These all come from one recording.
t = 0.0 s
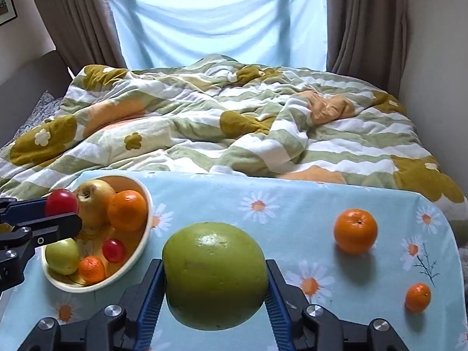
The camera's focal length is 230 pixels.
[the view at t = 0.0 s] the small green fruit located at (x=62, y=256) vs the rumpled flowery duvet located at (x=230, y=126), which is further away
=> rumpled flowery duvet
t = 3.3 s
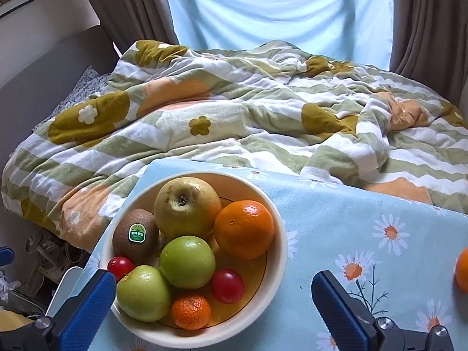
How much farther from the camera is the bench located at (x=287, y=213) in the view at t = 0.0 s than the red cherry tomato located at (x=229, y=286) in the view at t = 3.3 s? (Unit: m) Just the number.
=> 0.107
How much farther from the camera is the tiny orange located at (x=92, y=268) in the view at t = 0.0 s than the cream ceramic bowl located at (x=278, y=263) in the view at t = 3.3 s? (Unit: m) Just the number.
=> 0.060
